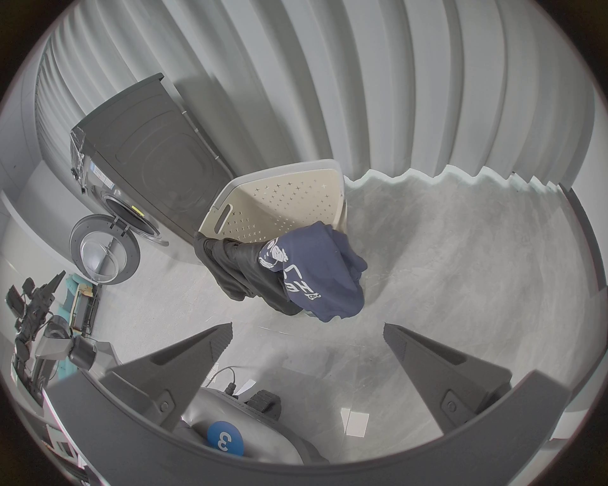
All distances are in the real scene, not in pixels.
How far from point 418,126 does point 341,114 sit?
0.338m

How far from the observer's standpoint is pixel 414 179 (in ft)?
2.341

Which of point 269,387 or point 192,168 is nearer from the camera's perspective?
point 269,387

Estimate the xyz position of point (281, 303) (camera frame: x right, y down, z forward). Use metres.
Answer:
(-0.069, 0.181, 0.466)

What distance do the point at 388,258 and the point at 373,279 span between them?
0.097 m

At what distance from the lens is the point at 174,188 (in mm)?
489

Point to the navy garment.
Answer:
(317, 271)

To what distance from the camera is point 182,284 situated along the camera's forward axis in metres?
0.852

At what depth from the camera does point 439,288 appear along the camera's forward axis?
0.440m

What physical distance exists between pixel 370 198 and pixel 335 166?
0.431 metres

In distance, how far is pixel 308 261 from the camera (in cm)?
26.7

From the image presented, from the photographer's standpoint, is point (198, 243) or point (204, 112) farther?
point (204, 112)

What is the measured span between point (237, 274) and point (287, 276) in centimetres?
18.7

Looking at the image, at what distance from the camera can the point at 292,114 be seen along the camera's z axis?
0.584m

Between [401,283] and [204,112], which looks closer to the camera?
[401,283]

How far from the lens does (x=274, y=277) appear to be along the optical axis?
0.367 meters

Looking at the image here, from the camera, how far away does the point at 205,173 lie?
61.0cm

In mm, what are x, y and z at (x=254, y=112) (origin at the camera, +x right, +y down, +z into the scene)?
(-222, -578, 593)
